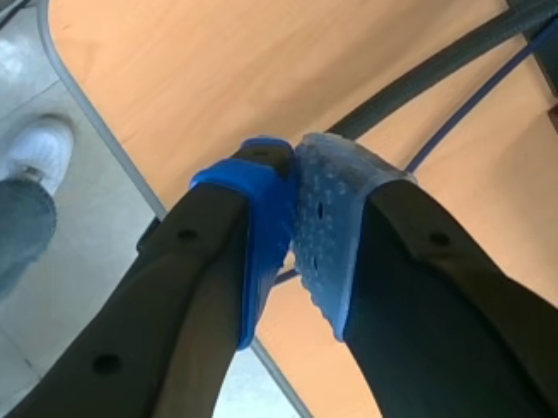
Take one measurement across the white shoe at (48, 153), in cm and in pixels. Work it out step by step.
Actual size ≈ 9.7 cm
Edges: (16, 139), (69, 162)
Apparent size = √((69 − 16)² + (162 − 139)²) = 58 px
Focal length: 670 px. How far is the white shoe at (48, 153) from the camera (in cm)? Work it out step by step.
Distance from the camera = focal length × actual size ÷ apparent size = 670 × 9.7 ÷ 58 = 112.1 cm
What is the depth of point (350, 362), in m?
0.45
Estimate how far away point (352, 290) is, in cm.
10.9
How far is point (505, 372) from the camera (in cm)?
6.9
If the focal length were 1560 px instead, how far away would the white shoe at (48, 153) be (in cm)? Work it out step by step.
Distance from the camera = focal length × actual size ÷ apparent size = 1560 × 9.7 ÷ 58 = 260.9 cm
